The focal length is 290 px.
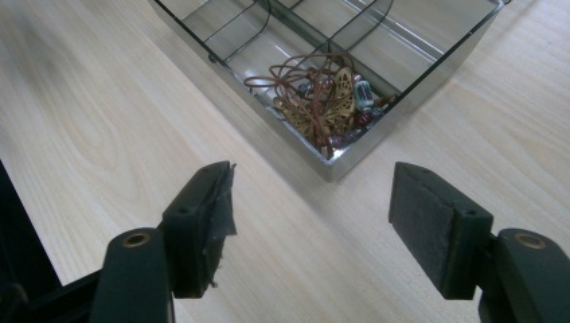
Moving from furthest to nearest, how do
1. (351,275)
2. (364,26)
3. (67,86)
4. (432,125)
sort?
1. (67,86)
2. (364,26)
3. (432,125)
4. (351,275)

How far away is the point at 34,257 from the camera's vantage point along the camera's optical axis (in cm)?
20.9

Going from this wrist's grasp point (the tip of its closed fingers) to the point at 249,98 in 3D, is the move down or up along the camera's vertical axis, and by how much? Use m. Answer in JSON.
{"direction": "up", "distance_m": 0.042}

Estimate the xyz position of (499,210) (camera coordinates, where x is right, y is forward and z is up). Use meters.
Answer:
(0.113, 0.153, -0.026)

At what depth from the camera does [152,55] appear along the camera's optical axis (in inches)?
8.88

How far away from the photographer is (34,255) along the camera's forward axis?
0.210m

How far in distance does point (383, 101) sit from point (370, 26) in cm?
7.1

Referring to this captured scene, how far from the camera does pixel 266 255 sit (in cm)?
16.2

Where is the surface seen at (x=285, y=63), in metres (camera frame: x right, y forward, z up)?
(0.001, 0.201, 0.067)

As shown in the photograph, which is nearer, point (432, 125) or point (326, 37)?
point (432, 125)

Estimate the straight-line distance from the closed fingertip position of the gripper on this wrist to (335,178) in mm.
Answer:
47

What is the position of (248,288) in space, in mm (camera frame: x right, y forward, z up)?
(-20, 157, -69)

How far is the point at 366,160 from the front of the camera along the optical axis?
0.565 ft

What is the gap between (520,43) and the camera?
0.606 feet

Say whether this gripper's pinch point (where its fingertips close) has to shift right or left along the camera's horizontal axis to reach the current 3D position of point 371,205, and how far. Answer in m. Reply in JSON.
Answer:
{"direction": "right", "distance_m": 0.040}

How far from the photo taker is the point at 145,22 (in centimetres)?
24.0

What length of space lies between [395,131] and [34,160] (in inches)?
9.81

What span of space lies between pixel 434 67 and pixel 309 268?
118 mm

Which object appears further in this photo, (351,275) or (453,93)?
(453,93)

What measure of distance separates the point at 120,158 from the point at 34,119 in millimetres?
88

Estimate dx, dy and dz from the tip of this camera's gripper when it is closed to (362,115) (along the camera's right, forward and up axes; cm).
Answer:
(3.4, 4.9, 3.2)

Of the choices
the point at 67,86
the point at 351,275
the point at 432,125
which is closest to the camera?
the point at 351,275

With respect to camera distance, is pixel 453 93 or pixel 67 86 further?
pixel 67 86

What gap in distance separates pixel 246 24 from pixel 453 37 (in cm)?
14.1

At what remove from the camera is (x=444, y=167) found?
0.539 ft

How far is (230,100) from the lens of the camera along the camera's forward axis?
20.0 cm

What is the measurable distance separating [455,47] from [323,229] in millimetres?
112
